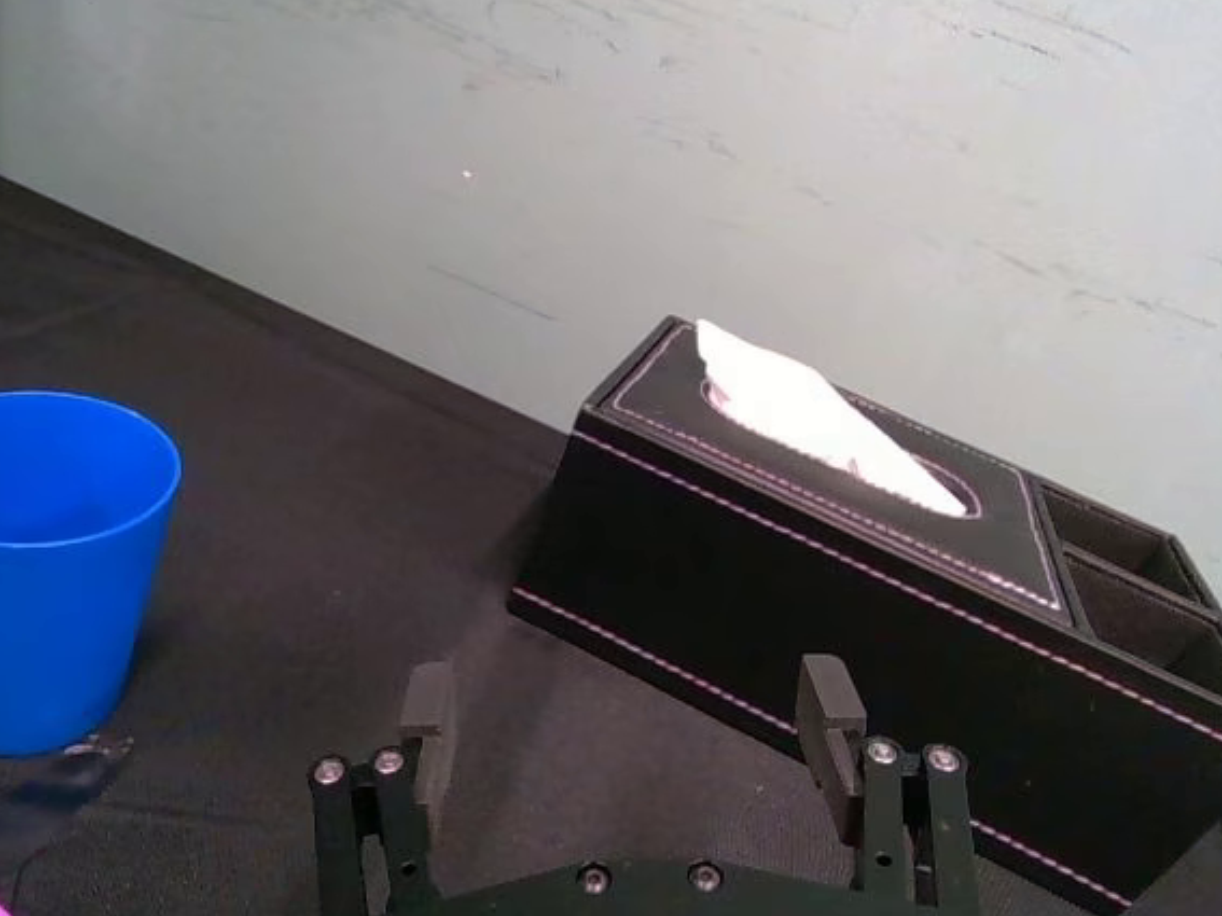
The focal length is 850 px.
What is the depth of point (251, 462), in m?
0.360
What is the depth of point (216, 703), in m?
0.257
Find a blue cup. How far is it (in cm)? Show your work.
Location: (26, 503)
Opposite edges: (3, 392), (98, 724)
Span in pixels = √((98 − 3)² + (724 − 392)²) = 345 px
Actual span ≈ 9.4 cm
Distance from the camera = focal length × actual span / span in pixels = 850 × 9.4 / 345 = 23.2 cm
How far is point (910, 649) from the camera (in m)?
0.278
